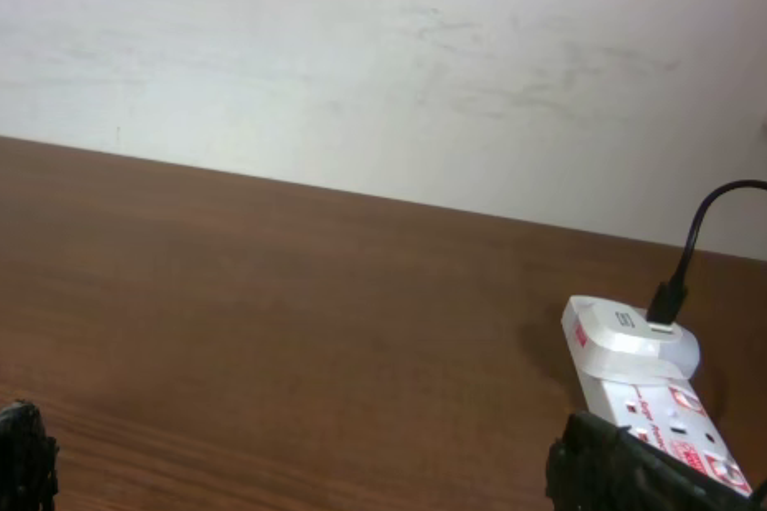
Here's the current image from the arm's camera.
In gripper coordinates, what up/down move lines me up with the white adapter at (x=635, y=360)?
13.3 cm down
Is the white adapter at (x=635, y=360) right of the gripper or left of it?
right
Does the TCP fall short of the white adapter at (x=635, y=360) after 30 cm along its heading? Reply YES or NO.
NO
